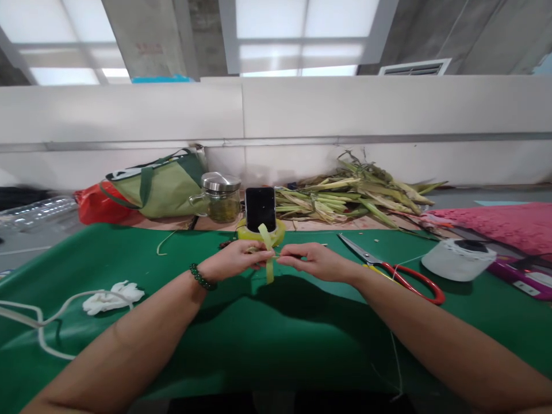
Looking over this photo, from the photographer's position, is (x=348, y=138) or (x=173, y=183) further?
(x=348, y=138)

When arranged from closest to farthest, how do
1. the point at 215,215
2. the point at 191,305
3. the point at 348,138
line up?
the point at 191,305
the point at 215,215
the point at 348,138

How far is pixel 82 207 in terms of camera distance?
439 millimetres

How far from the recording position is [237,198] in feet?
1.663

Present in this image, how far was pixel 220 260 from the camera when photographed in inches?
9.68

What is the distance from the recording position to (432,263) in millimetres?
415

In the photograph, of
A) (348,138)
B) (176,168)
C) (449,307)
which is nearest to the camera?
(449,307)

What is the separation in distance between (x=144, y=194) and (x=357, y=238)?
1.873 feet

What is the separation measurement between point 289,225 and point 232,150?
1.328 feet

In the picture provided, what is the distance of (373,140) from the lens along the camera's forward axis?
711 millimetres

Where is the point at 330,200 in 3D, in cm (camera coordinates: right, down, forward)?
(17.0, -2.6, 61.5)

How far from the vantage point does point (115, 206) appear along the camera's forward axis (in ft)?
1.760

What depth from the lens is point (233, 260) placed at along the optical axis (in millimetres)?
248

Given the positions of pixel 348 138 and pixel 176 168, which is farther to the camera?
pixel 348 138

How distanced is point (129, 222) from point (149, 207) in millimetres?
127

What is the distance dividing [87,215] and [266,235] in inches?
22.44

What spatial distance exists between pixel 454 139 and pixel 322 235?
2.356 ft

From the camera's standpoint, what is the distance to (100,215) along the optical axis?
482 mm

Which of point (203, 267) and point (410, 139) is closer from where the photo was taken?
point (203, 267)

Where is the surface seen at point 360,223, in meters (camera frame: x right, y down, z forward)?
(0.248, 0.068, 0.588)

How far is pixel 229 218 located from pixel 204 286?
305mm

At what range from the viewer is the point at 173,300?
0.687 feet

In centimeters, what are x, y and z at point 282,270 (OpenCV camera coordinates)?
(1.1, 17.5, 37.2)
